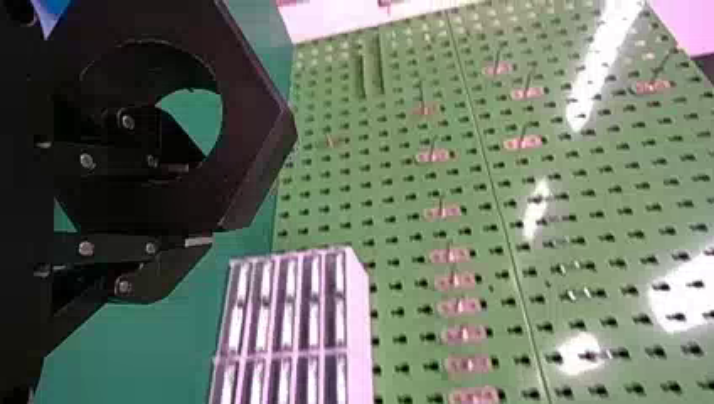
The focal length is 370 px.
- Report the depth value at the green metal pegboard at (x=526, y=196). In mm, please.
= 746
